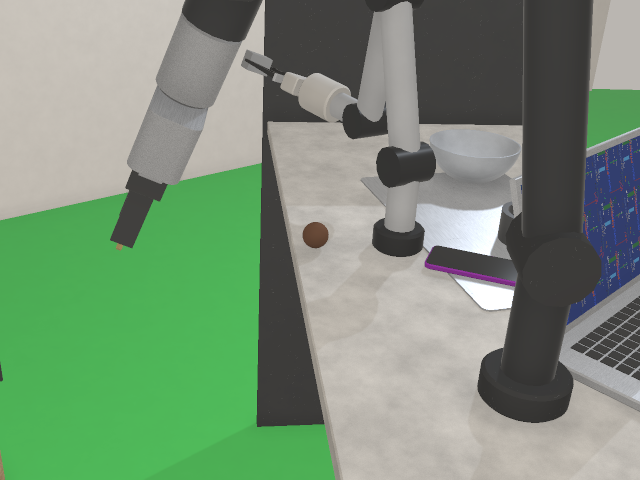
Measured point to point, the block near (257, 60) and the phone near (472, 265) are 0.61 m apart.
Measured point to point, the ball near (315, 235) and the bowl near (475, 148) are 0.53 m apart.
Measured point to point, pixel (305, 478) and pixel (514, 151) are 1.01 m apart.
